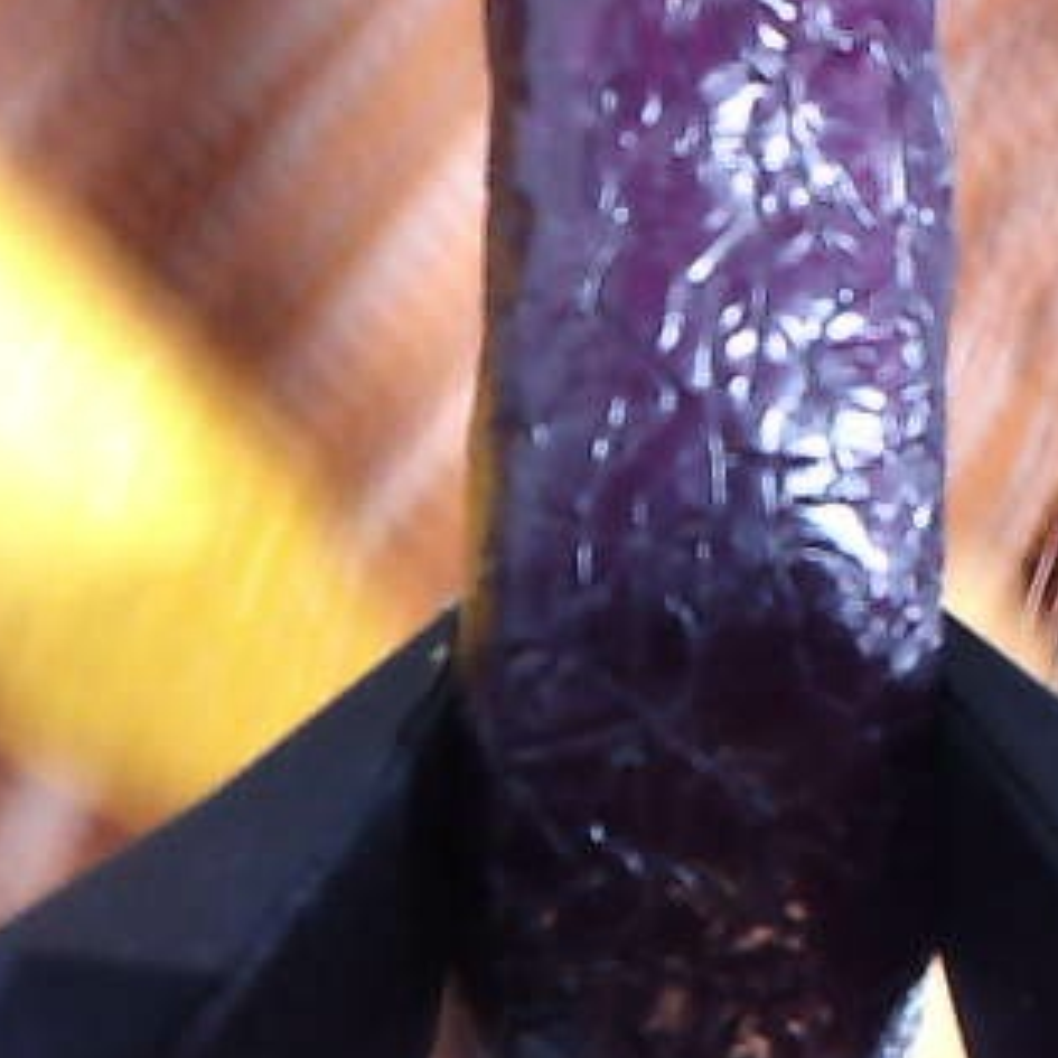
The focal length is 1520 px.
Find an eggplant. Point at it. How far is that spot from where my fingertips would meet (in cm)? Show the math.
Where the fingertips would meet: at (689, 652), depth ~ 13.3 cm
Eggplant: at (713, 310), depth ~ 9.4 cm
Ahead = object depth - fingertip depth = 9.4 - 13.3 = -3.9 cm
Right of the fingertips ~ 0.2 cm
Down from the fingertips ~ -2.9 cm
Straight-line distance = sqrt(ahead**2 + right**2 + down**2) = sqrt((-3.9)**2 + 0.2**2 + (-2.9)**2) = 4.9 cm
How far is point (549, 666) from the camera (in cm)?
9.2
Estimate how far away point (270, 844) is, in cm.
8.1
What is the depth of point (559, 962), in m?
0.094
